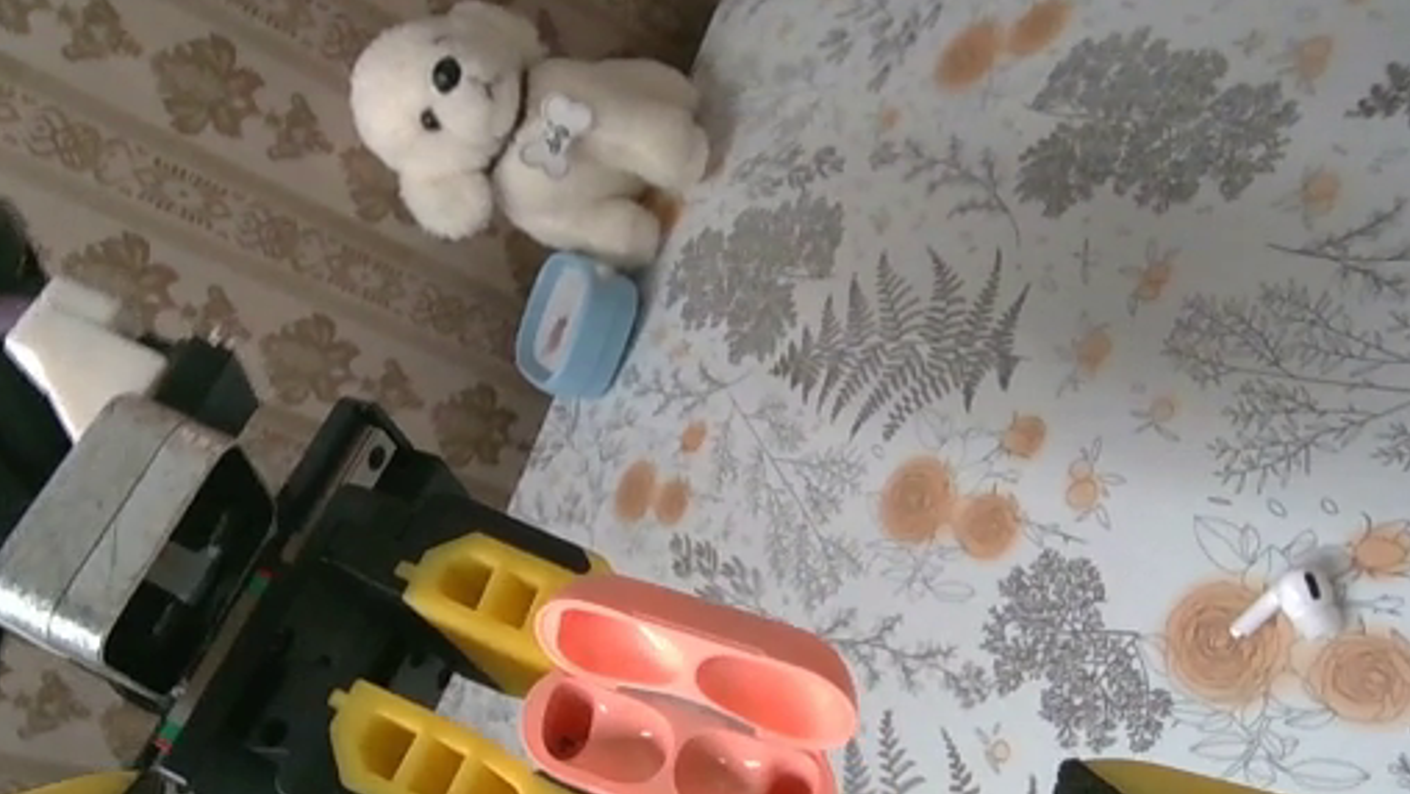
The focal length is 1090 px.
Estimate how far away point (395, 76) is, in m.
0.688
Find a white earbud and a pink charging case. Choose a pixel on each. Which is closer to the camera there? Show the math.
White earbud: pixel (1305, 598), depth: about 32.6 cm
Pink charging case: pixel (695, 712), depth: about 20.1 cm
Compare the depths: 20.1 < 32.6
Answer: pink charging case
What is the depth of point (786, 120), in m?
0.668
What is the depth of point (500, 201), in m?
0.741
